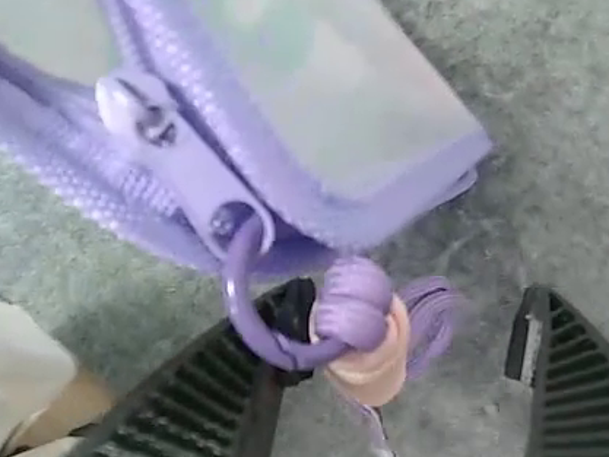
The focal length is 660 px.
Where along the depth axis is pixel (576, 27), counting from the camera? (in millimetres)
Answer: Roughly 269 millimetres from the viewpoint.
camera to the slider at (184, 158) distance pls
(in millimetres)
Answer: 107 millimetres from the camera.
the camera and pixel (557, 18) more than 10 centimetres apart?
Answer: Yes.
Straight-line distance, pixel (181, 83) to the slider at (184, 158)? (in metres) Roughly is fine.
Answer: 0.01 metres or so.
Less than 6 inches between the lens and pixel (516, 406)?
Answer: No.
